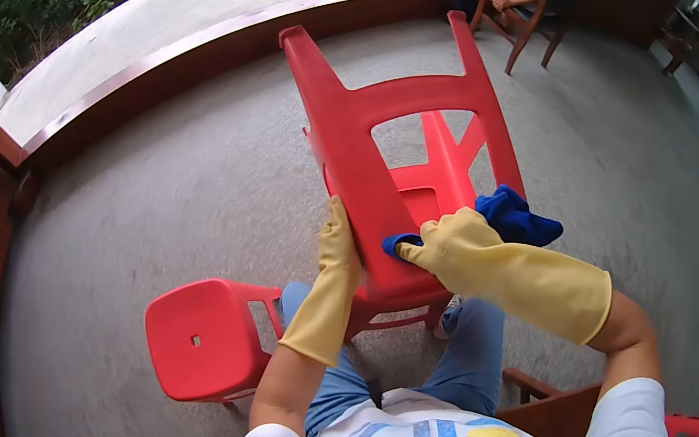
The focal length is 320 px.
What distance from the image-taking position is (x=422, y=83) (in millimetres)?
470

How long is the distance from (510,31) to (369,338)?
234.3cm

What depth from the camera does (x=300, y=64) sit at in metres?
0.496

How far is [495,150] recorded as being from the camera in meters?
0.460

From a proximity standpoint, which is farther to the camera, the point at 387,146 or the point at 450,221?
the point at 387,146

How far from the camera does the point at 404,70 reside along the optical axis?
175.6cm

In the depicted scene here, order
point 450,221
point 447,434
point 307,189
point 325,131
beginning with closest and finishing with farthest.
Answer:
point 447,434, point 450,221, point 325,131, point 307,189

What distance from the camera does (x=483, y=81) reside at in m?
0.498

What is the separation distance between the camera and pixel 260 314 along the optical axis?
1192 millimetres

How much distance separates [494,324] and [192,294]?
73.7 cm

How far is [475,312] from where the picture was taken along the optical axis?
0.718 metres

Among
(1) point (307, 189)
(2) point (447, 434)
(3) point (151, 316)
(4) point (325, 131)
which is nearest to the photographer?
(2) point (447, 434)

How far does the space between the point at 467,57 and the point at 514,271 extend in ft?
1.318

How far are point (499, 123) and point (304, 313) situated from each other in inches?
16.80

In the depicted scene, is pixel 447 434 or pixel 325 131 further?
pixel 325 131

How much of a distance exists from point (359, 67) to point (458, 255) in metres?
1.760

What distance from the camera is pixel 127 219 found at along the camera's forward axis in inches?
52.62

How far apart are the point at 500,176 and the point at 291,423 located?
447 millimetres

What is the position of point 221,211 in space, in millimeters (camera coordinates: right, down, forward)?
(-558, -36, 1329)

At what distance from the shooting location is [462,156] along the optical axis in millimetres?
743

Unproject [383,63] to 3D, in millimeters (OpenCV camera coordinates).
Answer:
(204, -960, 1815)

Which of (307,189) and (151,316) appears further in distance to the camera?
(307,189)

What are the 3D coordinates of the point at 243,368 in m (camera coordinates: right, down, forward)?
(-0.253, 0.347, 0.666)
